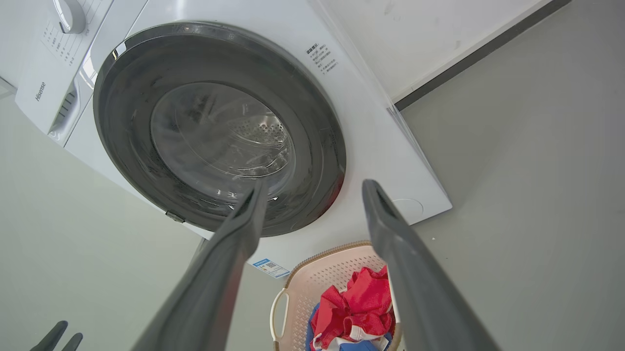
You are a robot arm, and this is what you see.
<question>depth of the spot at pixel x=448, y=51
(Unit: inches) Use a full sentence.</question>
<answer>The spot at pixel x=448, y=51 lies at roughly 34.9 in from the camera.</answer>
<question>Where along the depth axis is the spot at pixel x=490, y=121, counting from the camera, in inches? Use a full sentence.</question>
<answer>Relative to the camera, the spot at pixel x=490, y=121 sits at a depth of 27.6 in.</answer>
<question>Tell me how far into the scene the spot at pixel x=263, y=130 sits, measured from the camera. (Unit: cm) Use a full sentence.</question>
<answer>The spot at pixel x=263, y=130 sits 52.1 cm from the camera.</answer>
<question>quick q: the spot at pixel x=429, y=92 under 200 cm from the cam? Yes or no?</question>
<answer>yes</answer>
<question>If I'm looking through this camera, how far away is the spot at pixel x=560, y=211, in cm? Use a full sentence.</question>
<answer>The spot at pixel x=560, y=211 sits 45.8 cm from the camera.</answer>
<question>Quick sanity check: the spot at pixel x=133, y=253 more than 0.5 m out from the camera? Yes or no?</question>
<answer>yes</answer>
